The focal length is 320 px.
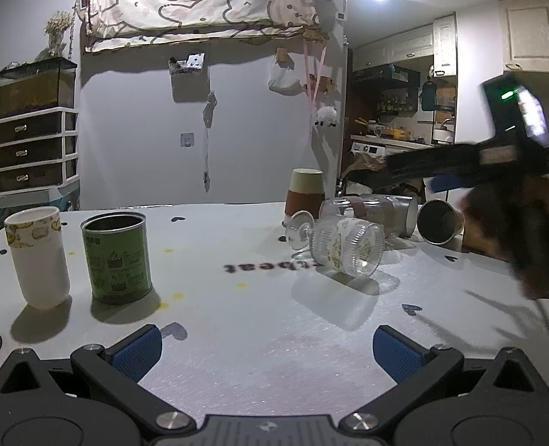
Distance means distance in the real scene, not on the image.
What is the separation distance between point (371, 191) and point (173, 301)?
1247 millimetres

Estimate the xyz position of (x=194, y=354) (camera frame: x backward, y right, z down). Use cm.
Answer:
(-24.2, -6.5, 10.7)

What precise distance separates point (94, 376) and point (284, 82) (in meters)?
1.337

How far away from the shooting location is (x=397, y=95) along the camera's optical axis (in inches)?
124.91

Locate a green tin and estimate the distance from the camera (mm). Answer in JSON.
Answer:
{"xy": [116, 257], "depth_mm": 293}

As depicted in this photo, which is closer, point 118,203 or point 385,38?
point 118,203

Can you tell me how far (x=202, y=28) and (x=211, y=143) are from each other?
19.09 inches

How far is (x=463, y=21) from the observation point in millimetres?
1600

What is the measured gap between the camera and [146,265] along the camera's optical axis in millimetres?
330

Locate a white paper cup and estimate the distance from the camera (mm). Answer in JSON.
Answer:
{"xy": [39, 257], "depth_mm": 253}

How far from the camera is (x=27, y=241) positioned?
0.792 feet

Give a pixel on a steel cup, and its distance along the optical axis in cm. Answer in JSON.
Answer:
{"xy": [438, 221], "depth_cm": 54.4}

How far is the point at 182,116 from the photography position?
1200 mm

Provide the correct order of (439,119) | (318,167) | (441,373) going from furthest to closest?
(439,119) → (318,167) → (441,373)

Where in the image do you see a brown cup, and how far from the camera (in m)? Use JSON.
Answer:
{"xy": [305, 197], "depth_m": 0.556}

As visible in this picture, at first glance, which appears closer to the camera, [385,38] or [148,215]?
[148,215]

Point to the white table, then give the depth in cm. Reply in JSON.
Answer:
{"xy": [225, 326], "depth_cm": 28.4}

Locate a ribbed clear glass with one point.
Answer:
[348, 245]

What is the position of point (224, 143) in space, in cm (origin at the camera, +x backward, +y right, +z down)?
(-127.1, -20.3, -32.7)

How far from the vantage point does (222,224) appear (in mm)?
593

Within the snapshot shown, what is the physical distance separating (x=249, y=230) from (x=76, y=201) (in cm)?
95.3

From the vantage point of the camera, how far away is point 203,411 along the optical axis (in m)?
0.184

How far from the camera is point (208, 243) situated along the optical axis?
1.609 feet
